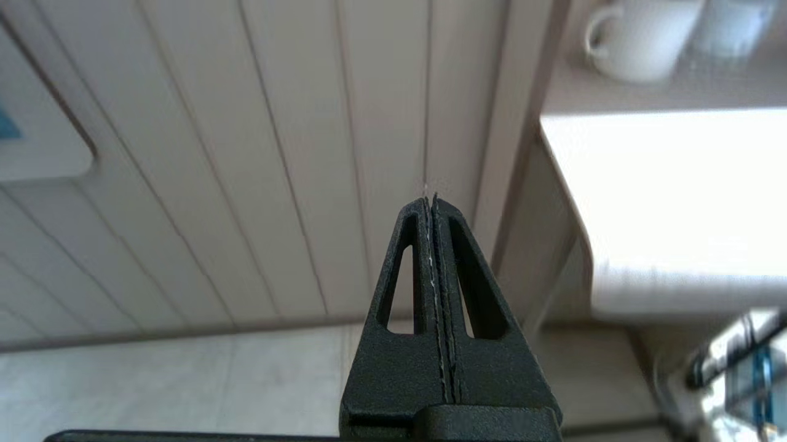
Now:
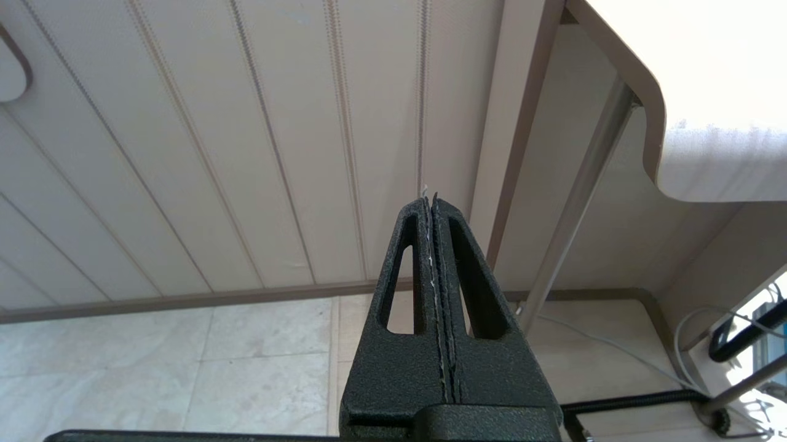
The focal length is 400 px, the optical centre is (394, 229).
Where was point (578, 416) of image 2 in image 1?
[565, 440]
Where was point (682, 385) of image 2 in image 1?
[659, 412]
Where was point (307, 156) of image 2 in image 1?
[324, 213]
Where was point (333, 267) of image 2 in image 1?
[344, 301]
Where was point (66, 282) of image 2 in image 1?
[101, 313]
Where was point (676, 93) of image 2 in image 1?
[599, 249]
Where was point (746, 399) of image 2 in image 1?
[716, 425]
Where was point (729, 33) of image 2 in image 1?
[643, 193]
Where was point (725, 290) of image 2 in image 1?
[695, 329]
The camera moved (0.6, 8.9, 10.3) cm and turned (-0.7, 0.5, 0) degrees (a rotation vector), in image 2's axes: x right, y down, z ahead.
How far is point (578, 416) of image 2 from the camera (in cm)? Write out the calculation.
Match in image 1: (565, 440)
Lens distortion: small
Without the rotation = (565, 440) rotated by (0.7, -0.5, 0) degrees = (560, 433)
Shift in x = 560 − 578 = -18 px
Pixels from centre = 560 − 394 = 166 px
Depth = (focal length × move right − pixels from centre × move ahead) / shift = (400 × 0.6 − 166 × 10.3) / (-18) = (240 − 1709.8) / (-18) = -1469.8 / (-18) = 81.7 cm
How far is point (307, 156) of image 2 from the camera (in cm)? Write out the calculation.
Match in image 1: (324, 213)
Lens distortion: small
Without the rotation = (324, 213) rotated by (0.7, -0.5, 0) degrees = (320, 208)
Shift in y = 208 − 156 = 52 px
Pixels from centre = 208 − 229 = -21 px
Depth = (focal length × move down − pixels from centre × move ahead) / shift = (400 × 8.9 − (-21) × 10.3) / 52 = (3560 − (-216.3)) / 52 = 3776.3 / 52 = 72.6 cm
